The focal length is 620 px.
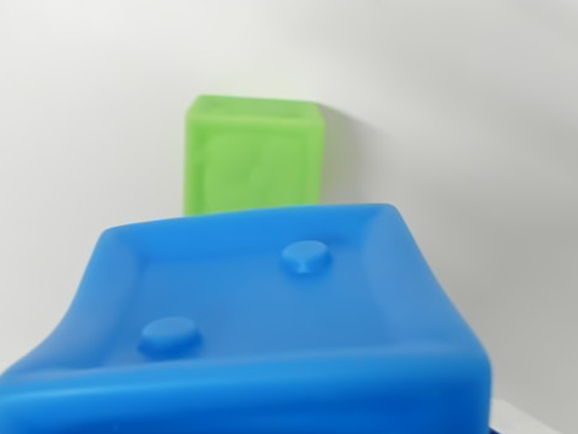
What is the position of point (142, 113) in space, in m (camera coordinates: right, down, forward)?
(-0.067, -0.047, 0.278)

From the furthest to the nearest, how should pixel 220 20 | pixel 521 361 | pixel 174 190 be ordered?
pixel 521 361 > pixel 174 190 > pixel 220 20

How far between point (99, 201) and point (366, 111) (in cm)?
13.2

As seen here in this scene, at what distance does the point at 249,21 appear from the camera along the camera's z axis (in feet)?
0.88

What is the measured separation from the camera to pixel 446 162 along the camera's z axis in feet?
0.95

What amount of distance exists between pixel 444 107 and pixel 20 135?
194 mm

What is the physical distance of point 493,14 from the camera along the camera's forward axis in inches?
10.73

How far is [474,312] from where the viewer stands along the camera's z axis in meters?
0.31

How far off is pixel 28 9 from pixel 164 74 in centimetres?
6.4

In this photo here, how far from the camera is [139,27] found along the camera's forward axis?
10.53 inches

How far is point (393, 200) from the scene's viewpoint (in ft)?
0.97

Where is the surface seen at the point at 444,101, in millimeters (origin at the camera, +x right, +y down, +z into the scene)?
(71, -52, 283)

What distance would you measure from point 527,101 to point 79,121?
204mm

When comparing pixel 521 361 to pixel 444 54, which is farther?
pixel 521 361

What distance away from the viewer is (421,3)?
270 mm

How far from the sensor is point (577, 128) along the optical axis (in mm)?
289

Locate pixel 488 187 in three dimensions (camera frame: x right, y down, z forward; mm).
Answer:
(94, -14, 295)

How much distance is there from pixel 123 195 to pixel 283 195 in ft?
0.29

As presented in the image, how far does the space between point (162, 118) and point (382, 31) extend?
10.6cm

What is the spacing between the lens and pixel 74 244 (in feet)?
0.97

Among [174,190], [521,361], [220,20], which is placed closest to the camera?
[220,20]

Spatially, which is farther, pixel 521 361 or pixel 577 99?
pixel 521 361

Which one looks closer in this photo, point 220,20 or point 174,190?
point 220,20
